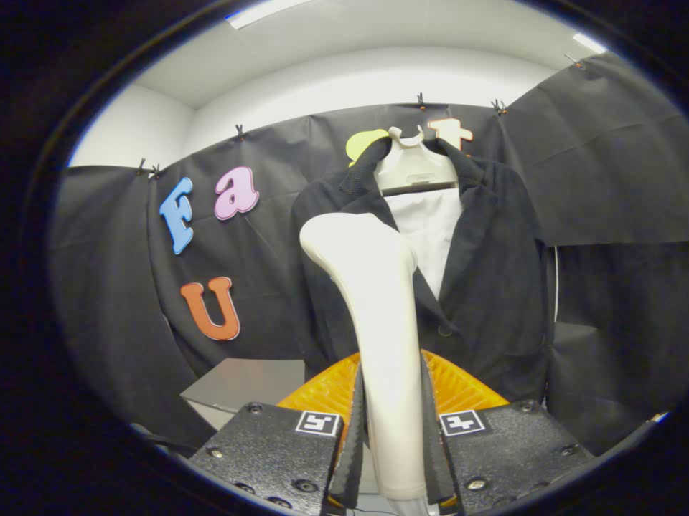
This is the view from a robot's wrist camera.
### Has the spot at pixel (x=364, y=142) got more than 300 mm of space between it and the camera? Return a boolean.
True

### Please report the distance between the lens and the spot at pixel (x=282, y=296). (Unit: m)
The camera is 0.745 m from the spot at pixel (x=282, y=296).

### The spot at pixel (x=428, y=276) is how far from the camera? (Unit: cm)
I'd say 29.0 cm.

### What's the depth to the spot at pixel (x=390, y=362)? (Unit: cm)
It's about 10.4 cm away.

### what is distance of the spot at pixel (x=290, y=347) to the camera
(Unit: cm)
About 74.6 cm from the camera.

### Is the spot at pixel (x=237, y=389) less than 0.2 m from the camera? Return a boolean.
False

